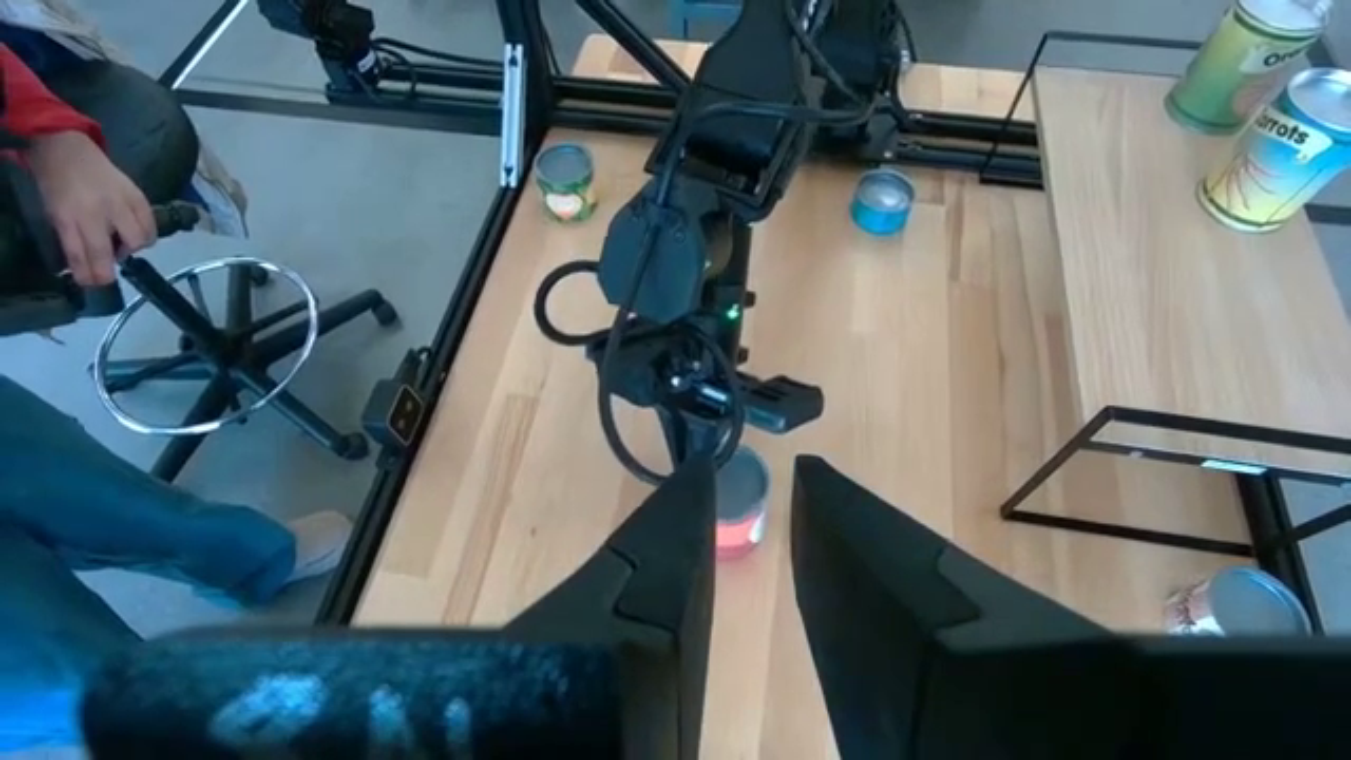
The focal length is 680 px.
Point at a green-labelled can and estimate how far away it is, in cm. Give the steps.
Position in the image: (564, 169)
Opposite edges: (561, 144), (567, 220)
Apparent size = √((567 − 561)² + (220 − 144)²) = 76 px
True size ≈ 8.0 cm
Distance = focal length × true size ÷ apparent size = 680 × 8.0 ÷ 76 = 71.6 cm
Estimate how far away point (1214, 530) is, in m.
0.56
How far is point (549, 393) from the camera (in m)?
0.65
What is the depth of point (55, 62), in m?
1.10
